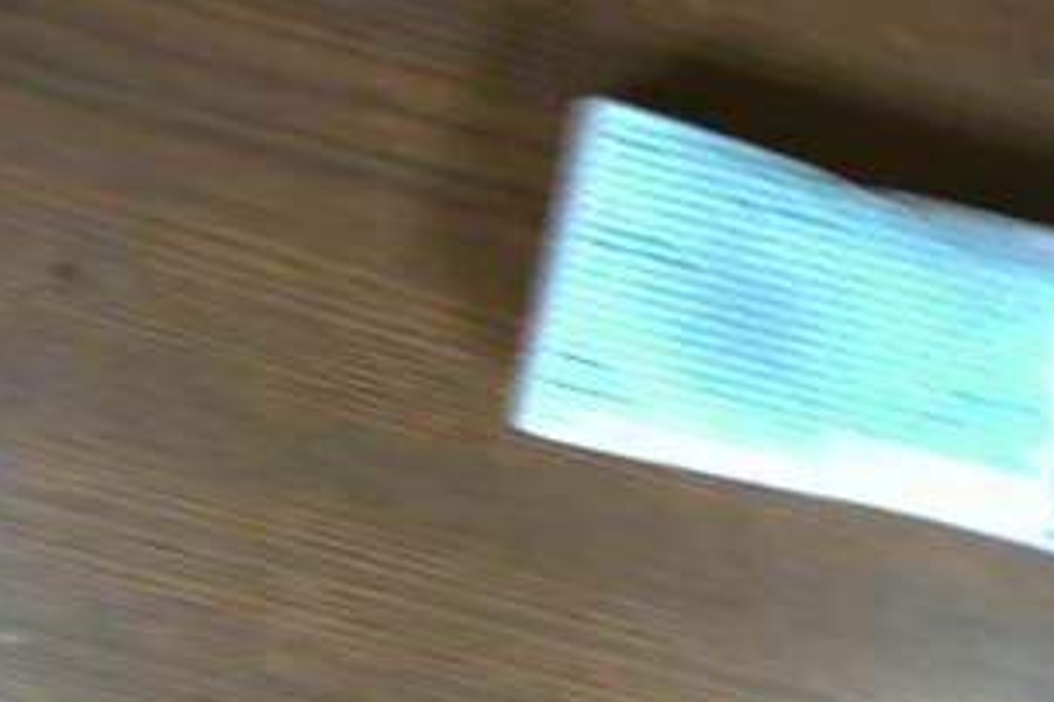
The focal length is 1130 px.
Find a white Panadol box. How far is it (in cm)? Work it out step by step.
Location: (924, 357)
Edge pixels: (877, 505), (952, 207)
Size in the image = sqrt((952 - 877)**2 + (505 - 207)**2) = 307 px
Actual size ~ 4.7 cm
Distance from the camera = focal length * actual size / size in the image = 1130 * 4.7 / 307 = 17.3 cm
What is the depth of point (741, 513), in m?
0.206
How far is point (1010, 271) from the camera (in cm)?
17.0
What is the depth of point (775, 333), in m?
0.169
